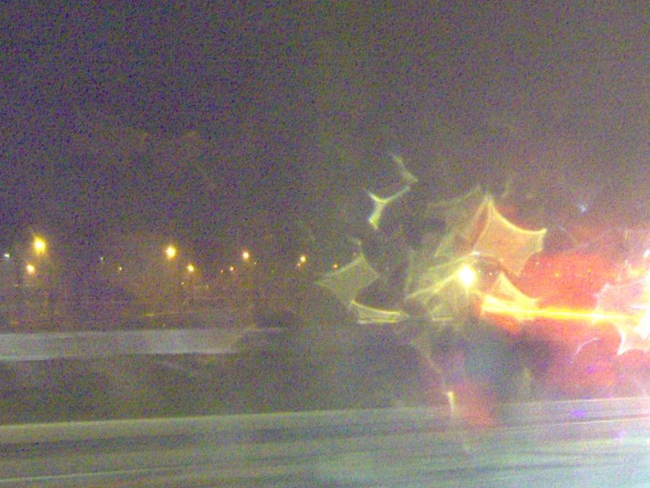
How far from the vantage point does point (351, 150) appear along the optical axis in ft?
24.2

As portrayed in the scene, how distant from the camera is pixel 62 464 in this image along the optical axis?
515 cm

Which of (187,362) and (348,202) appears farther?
(187,362)

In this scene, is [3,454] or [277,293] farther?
[277,293]

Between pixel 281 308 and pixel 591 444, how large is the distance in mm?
9213

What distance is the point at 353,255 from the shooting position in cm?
739

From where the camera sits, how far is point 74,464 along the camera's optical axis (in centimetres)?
521

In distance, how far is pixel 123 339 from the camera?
10.3 metres

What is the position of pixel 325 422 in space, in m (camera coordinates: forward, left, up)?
(6.24, 0.00, -1.25)

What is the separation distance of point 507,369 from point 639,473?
539 cm

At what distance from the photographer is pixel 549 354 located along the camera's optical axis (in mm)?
14666

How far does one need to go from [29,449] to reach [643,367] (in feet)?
43.7

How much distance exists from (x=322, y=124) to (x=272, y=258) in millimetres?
10772

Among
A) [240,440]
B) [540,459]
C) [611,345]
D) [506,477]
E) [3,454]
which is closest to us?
[3,454]

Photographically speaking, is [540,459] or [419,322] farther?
[419,322]

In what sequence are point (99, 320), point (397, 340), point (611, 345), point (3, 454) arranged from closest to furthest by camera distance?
point (3, 454) → point (99, 320) → point (397, 340) → point (611, 345)

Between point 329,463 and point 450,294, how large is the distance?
6.61 meters

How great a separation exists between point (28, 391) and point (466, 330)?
667 cm

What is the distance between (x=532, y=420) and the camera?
741 cm

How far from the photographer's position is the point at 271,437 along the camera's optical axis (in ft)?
19.7

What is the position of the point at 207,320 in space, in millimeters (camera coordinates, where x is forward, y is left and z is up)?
(34106, 4632, -2913)

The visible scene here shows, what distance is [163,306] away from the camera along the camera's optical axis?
12.5 meters

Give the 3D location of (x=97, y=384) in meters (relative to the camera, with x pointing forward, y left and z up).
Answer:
(9.89, 2.64, -1.56)
